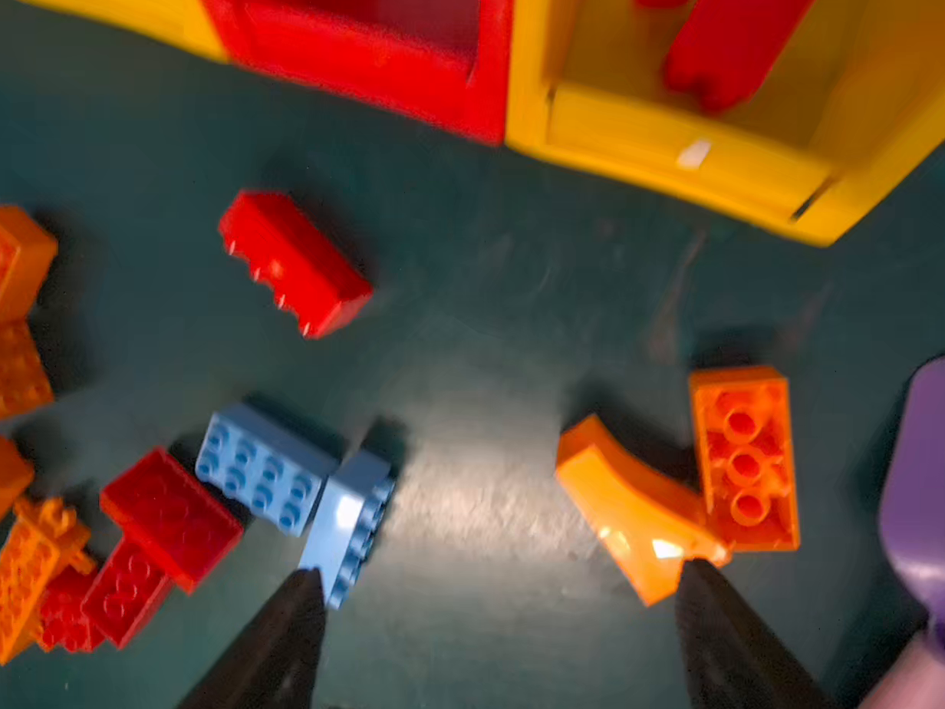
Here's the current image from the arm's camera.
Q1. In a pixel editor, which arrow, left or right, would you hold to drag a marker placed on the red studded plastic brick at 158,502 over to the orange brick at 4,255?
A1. left

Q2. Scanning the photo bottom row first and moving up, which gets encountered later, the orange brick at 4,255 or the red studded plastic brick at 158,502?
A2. the orange brick

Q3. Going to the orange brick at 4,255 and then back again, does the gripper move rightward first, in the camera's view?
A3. no

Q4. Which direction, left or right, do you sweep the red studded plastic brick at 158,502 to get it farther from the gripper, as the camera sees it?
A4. left

